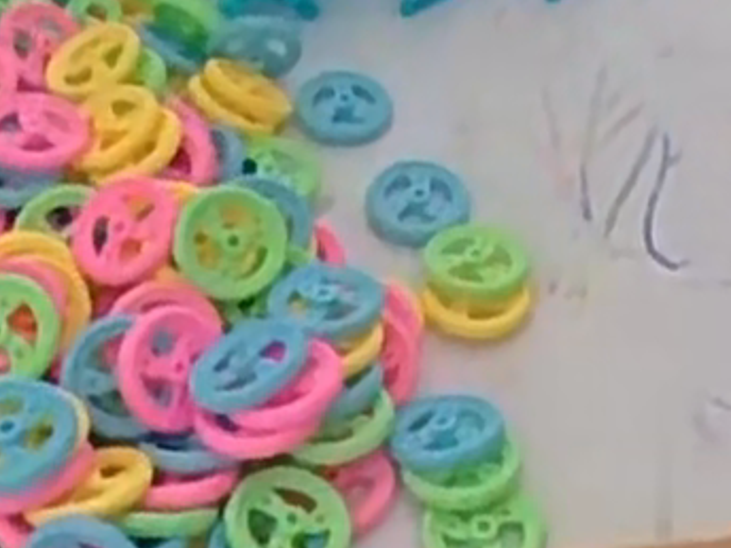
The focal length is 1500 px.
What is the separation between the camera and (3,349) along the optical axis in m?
0.371

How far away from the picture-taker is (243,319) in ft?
1.287

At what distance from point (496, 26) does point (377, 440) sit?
0.184m

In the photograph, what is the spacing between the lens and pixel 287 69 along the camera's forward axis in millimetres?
469

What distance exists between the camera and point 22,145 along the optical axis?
41.1cm

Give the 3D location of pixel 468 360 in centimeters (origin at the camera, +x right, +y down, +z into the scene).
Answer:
(2.8, 2.3, 41.4)

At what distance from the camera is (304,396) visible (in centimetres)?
36.0

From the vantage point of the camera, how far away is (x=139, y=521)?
1.155 feet

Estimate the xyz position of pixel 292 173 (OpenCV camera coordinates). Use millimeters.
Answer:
(-21, -30, 446)

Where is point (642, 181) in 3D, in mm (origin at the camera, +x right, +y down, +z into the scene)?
(85, -28, 454)

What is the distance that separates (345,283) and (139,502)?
79mm

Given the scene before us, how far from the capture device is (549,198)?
44.7 centimetres

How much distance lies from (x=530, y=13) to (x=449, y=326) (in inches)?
5.68

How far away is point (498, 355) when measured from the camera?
413mm

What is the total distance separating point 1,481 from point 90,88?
0.454ft

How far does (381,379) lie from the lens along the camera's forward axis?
38.3cm

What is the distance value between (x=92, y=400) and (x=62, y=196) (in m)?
0.065
